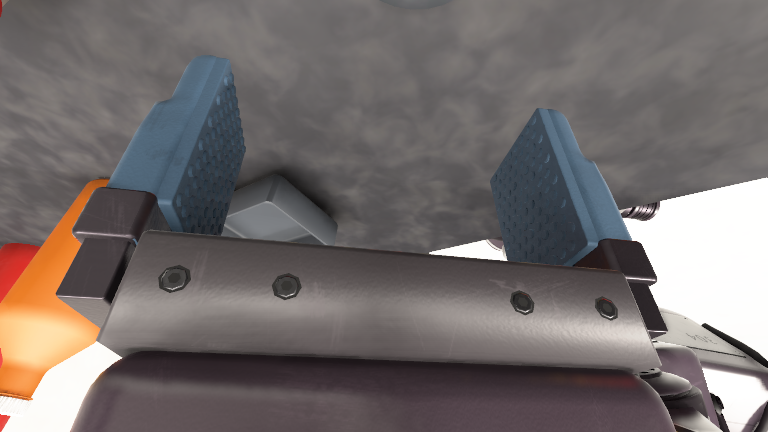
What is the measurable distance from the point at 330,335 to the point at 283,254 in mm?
17

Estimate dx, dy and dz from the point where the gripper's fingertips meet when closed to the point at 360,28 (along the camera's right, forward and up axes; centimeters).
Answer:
(-2.2, 22.1, 14.8)

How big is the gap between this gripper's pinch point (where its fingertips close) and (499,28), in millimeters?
275

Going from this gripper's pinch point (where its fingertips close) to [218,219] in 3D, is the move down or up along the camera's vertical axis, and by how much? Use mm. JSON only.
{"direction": "down", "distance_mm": 31}

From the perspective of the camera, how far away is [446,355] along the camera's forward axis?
6.1 cm

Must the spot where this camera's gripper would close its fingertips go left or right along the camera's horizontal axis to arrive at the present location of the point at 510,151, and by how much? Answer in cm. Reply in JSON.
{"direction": "right", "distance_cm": 4.7}

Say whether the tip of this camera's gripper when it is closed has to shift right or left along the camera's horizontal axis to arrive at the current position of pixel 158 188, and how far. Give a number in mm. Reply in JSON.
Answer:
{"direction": "left", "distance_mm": 46}

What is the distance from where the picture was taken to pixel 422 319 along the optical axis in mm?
64

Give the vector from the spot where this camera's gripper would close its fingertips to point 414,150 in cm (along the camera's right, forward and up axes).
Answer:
(3.9, 34.3, 5.4)

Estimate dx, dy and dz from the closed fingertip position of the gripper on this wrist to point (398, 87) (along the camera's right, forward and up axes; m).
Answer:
(0.016, 0.270, 0.109)

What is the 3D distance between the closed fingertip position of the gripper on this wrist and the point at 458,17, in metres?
0.263

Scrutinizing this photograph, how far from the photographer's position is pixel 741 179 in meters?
0.463

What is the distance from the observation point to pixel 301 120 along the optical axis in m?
0.447

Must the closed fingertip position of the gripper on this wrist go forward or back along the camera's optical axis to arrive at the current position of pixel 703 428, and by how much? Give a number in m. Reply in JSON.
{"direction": "forward", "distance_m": 0.090}

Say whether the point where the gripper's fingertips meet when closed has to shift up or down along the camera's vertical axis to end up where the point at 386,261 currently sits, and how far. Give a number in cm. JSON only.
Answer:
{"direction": "down", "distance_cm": 3.8}

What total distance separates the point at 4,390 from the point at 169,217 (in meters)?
0.569

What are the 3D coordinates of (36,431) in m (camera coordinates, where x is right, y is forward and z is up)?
(-2.665, 2.829, -1.653)

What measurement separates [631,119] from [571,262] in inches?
15.62

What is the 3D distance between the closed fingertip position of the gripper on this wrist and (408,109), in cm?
30.7

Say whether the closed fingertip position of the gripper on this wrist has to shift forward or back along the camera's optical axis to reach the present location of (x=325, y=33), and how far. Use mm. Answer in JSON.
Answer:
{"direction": "forward", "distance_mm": 228}
